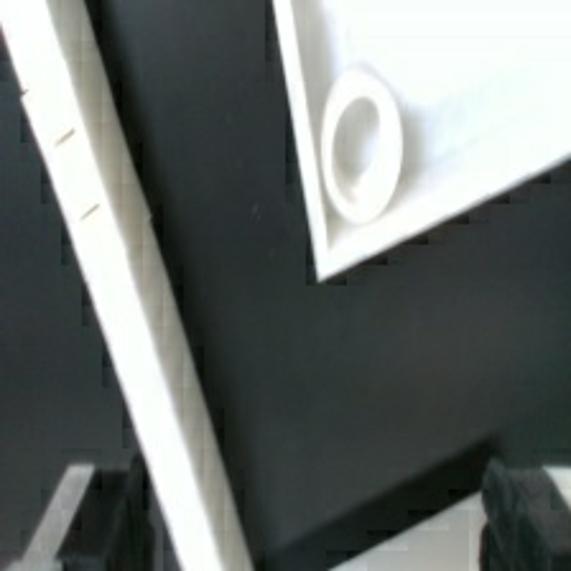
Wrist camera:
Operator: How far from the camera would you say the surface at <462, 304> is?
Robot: 207 mm
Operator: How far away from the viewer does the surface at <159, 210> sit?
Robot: 202 mm
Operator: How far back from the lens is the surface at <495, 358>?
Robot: 212 mm
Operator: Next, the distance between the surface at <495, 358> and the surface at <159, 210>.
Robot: 179 mm
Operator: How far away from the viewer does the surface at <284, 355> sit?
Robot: 216 mm
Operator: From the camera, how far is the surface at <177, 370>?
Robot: 200 mm
